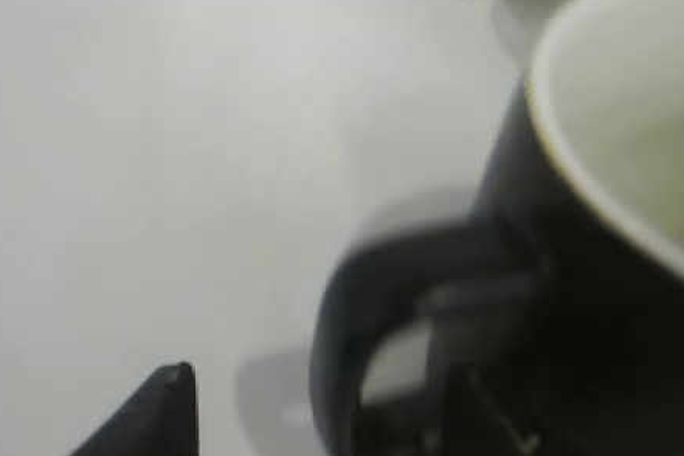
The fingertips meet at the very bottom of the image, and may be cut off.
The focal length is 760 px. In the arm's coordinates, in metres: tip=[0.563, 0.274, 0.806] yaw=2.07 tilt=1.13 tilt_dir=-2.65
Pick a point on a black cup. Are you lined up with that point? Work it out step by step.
Black cup: pixel (608, 303)
Going straight down, the gripper lands at: (318, 441)
Error right in the picture ≈ 0.036 m
Error up in the picture ≈ 0.003 m
Picture right, in the arm's axes = (cos(yaw), sin(yaw)) = (cos(2.07), sin(2.07)) = (-0.479, 0.878)
Picture up, in the arm's axes = (-sin(yaw), cos(yaw)) = (-0.878, -0.479)
Move = error right × picture right + error up × picture up = 0.036 × (-0.479, 0.878) + 0.003 × (-0.878, -0.479) = (-0.020, 0.030) m
Target = tip + move = (0.563, 0.274) + (-0.020, 0.030) = (0.543, 0.304) m
Length of the move = √((-0.020)² + 0.030²) = 0.036 m
Lined up (within 0.02 m)? 0.036 ≥ 0.02, so no
